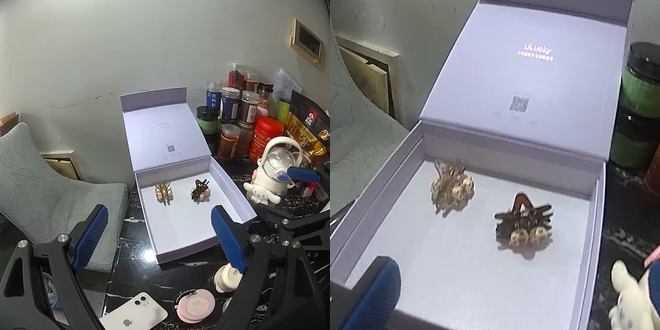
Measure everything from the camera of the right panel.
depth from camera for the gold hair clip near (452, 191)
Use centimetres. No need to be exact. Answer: It's roughly 36 cm from the lens.
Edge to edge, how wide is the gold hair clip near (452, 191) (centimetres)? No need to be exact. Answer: Probably around 5 cm.
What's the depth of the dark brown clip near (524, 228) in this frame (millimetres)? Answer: The depth is 332 mm.
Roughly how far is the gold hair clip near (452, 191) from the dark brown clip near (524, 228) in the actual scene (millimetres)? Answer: It comes to 88 mm.
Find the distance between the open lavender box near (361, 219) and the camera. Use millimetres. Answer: 301 mm.
